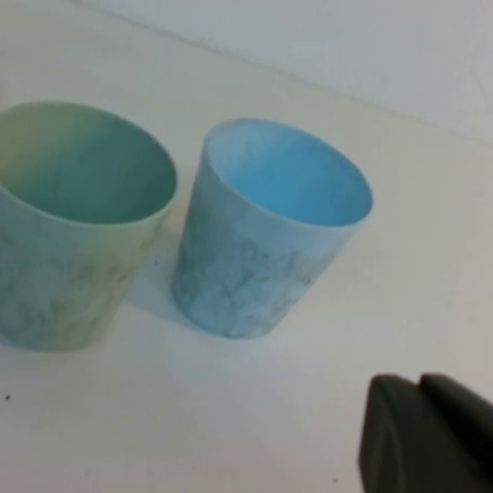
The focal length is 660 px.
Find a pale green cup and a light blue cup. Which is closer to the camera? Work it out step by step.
Pale green cup: pixel (70, 222), depth ~ 22.4 cm
Light blue cup: pixel (273, 227), depth ~ 26.1 cm
Comparison: 22.4 < 26.1
Answer: pale green cup
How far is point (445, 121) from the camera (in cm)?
57.5
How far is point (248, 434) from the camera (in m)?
0.289
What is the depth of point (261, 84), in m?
0.543
